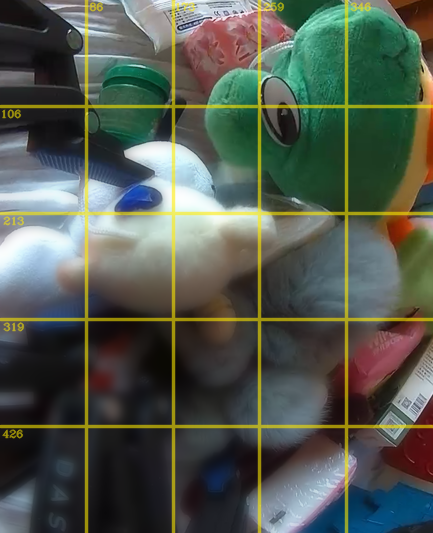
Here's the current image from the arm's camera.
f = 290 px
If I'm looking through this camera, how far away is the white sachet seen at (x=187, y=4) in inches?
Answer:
5.3 inches
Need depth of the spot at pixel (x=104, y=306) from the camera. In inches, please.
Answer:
3.6 inches
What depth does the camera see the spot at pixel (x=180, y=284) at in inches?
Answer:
3.4 inches
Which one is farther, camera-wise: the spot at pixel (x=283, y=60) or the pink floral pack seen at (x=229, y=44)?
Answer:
the pink floral pack seen at (x=229, y=44)
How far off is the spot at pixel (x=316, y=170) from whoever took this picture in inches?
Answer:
3.7 inches
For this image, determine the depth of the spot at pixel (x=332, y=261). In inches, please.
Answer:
3.9 inches
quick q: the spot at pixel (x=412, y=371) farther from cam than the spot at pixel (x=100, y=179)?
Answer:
yep
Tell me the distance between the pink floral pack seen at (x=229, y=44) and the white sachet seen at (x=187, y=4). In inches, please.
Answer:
2.3 inches
